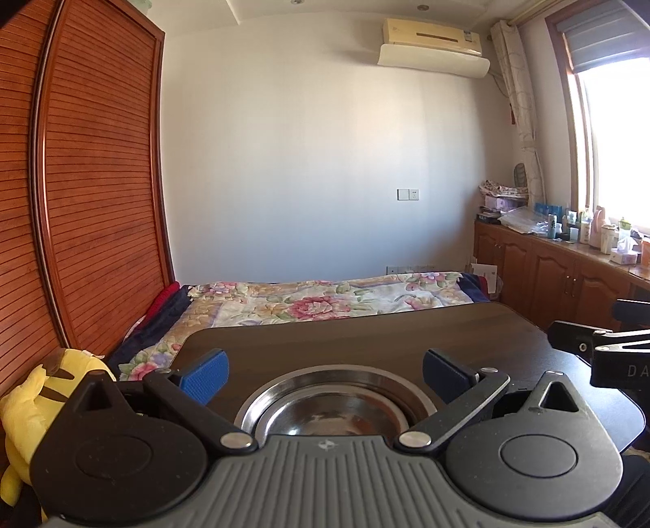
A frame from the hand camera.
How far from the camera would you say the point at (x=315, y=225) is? Close to 2208 mm.
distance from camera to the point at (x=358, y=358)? Its depth is about 459 mm.
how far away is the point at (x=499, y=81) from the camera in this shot 1810 mm or so.
